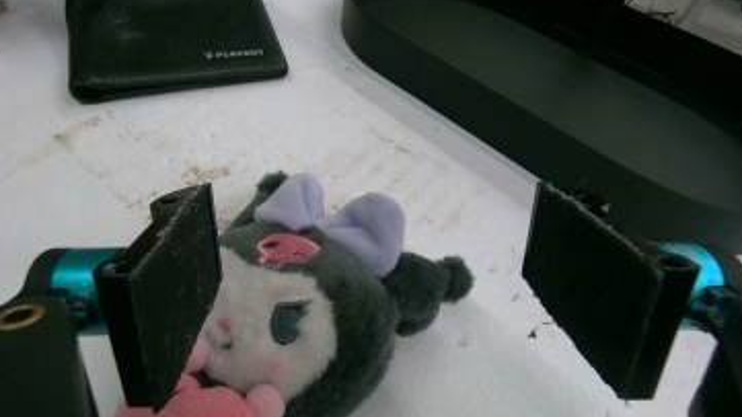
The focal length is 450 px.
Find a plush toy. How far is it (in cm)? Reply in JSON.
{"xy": [325, 290], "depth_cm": 11.6}
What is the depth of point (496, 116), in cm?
22.8
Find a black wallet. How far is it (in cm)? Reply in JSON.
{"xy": [157, 40], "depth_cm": 25.3}
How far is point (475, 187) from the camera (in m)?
0.221
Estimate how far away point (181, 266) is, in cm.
8.7
